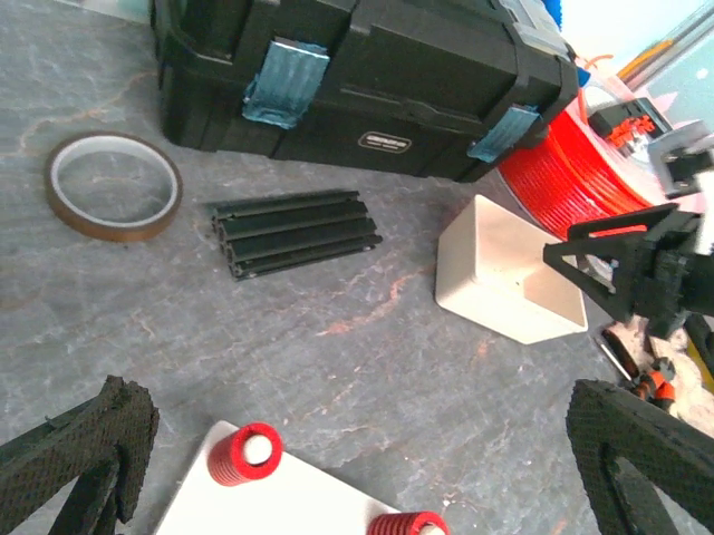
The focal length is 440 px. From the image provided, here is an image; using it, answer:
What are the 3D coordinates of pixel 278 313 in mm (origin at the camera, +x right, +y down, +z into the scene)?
(-81, 24, 360)

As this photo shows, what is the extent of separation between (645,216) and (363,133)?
250mm

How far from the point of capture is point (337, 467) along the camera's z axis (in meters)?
0.329

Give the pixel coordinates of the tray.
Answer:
(491, 280)

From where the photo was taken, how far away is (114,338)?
289mm

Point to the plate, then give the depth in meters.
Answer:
(280, 507), 0.283 meters

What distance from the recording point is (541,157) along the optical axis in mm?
591

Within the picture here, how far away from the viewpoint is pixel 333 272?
1.337 feet

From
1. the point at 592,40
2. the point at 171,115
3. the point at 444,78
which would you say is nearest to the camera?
the point at 171,115

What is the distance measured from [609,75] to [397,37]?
21.73 inches

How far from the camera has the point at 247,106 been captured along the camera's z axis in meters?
0.336

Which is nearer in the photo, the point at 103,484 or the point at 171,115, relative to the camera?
the point at 103,484

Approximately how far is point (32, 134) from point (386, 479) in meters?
0.376

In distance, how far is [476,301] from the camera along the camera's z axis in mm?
431

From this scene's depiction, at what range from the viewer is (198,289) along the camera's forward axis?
334 millimetres

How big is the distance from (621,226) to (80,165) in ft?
1.400

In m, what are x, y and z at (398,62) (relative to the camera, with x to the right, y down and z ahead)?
(0.016, -0.177, 0.349)

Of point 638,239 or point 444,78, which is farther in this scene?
point 444,78

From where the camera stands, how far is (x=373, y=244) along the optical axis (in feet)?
1.410
